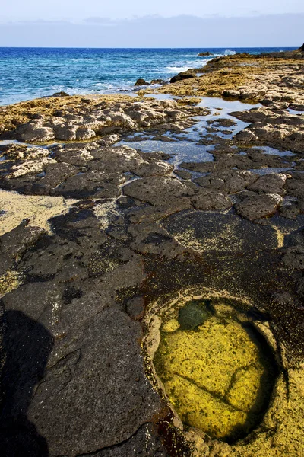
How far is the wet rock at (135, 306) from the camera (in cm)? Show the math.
Endpoints: (135, 296), (135, 319)
Actual size ≈ 25.7 cm
Size in the image = 319 − 296 = 23 px
Focal length ≈ 270 px
Depth = focal length × actual size / size in the image = 270 × 25.7 / 23 = 301.7 cm
